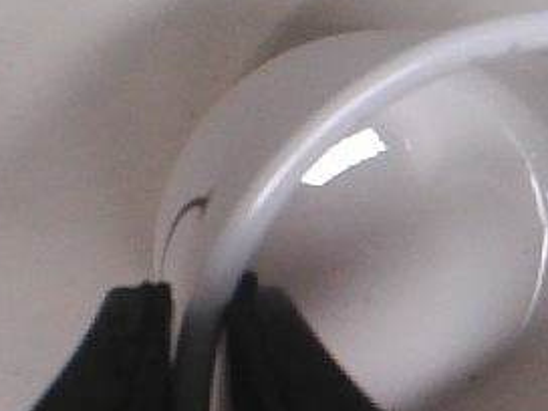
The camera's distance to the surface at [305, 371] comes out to 9.8 centimeters.
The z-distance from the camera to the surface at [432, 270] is 20.2 centimeters.
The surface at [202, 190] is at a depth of 18.9 centimeters.
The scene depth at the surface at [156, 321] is 11.0 centimeters.
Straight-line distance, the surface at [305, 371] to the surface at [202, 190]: 9.5 centimeters.
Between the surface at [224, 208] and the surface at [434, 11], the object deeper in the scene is the surface at [434, 11].
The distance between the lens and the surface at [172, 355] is 11.0 centimeters.
